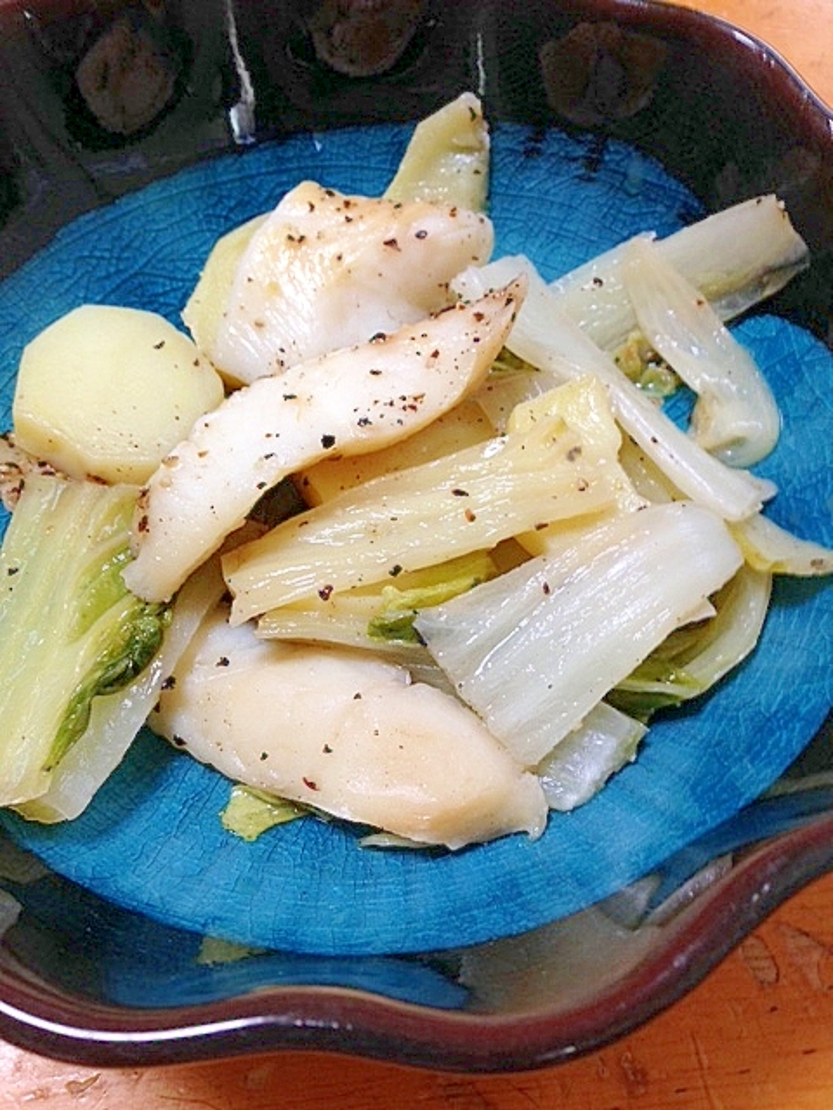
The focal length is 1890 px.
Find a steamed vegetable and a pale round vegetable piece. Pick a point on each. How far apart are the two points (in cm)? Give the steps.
Steamed vegetable: at (438, 507), depth ~ 32.4 cm
Pale round vegetable piece: at (110, 392), depth ~ 35.6 cm
Gap in the image plane ~ 6.5 cm
Depth gap = 35.6 - 32.4 = 3.2 cm
Total distance = sqrt(gap in the image plane**2 + depth gap**2) = sqrt(6.5**2 + 3.2**2) = 7.2 cm
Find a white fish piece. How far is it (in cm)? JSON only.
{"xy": [308, 430], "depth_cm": 32.4}
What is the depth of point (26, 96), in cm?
38.0
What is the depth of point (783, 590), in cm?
34.2
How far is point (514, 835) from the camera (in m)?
0.324
